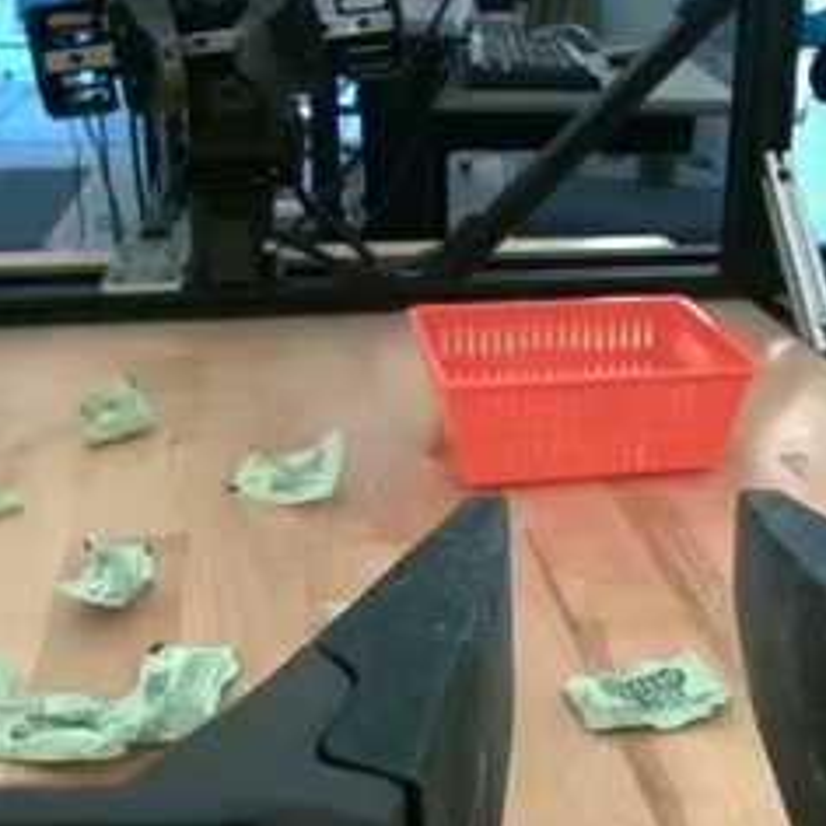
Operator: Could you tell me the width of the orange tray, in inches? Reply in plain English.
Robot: Around 5.7 in across.
